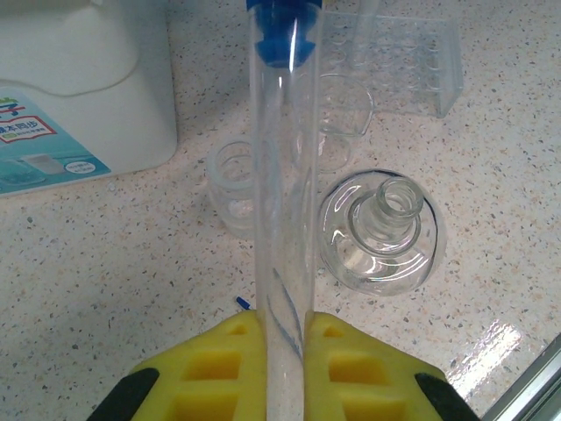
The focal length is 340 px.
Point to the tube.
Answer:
[282, 175]

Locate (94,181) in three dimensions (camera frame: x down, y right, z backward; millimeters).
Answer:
(-23, -147, -268)

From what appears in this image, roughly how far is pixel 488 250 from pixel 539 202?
0.192 ft

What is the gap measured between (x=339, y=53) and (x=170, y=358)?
0.306 metres

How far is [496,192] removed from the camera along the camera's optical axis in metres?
0.255

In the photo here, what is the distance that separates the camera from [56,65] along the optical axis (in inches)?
5.92

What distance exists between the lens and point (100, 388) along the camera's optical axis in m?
0.214

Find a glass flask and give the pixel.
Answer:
(380,232)

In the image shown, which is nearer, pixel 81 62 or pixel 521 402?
pixel 81 62

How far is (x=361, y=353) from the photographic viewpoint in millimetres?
70

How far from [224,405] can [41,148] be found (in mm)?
214

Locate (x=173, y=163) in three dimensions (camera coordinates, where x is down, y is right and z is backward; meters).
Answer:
(-0.037, -0.085, -0.272)

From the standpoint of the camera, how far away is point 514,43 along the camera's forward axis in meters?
0.309

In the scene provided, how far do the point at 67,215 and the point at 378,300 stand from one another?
0.776ft

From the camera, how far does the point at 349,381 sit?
0.235ft

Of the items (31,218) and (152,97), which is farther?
(31,218)

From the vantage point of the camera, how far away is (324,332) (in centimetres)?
8.0

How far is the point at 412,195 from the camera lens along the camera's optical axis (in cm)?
16.2

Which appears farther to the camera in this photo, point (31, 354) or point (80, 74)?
point (31, 354)
